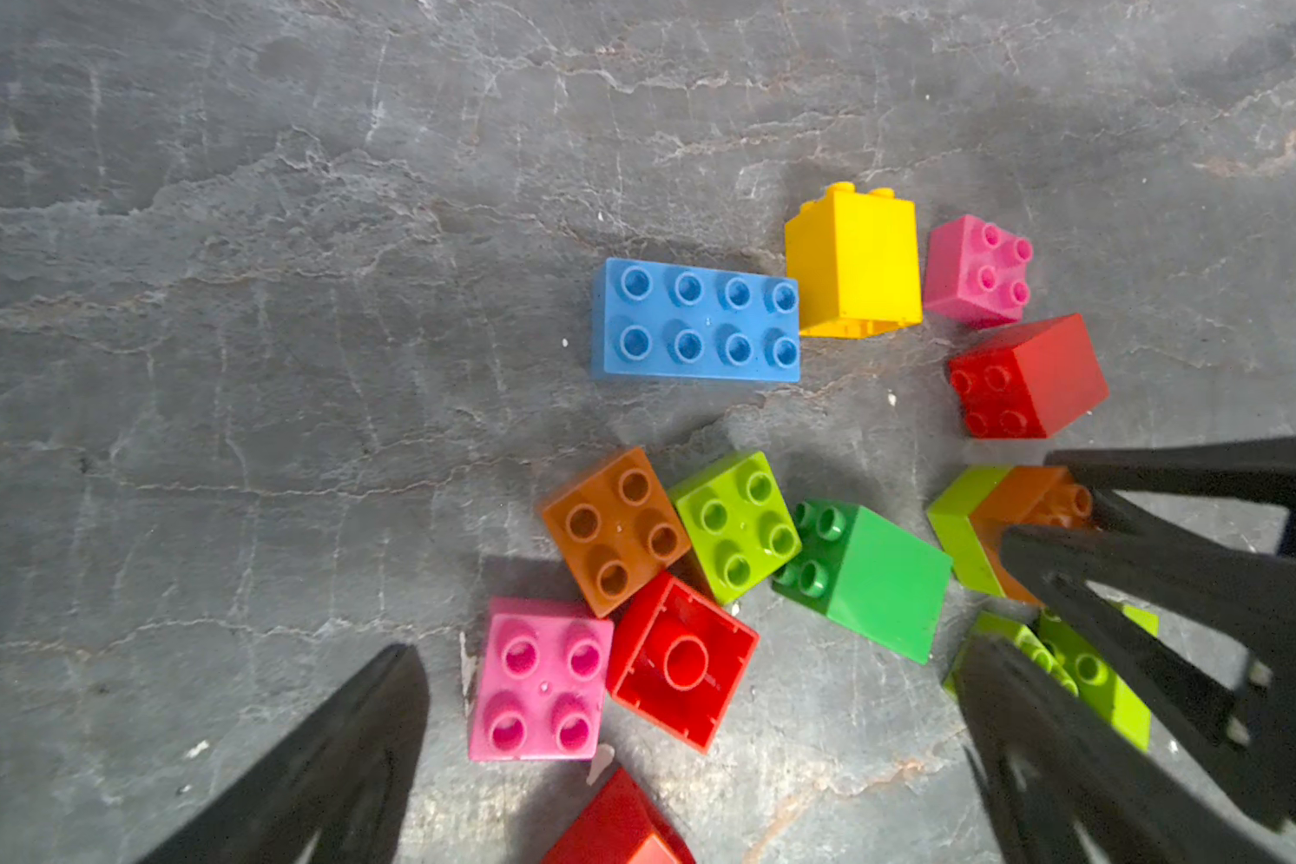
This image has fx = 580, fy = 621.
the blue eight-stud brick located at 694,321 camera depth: 0.174 m
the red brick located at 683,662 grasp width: 0.037 m
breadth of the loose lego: 0.031 m
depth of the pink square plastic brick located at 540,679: 0.147 m
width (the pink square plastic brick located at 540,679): 0.032 m
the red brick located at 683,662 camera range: 0.161 m
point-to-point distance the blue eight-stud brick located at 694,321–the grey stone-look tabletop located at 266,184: 0.121 m
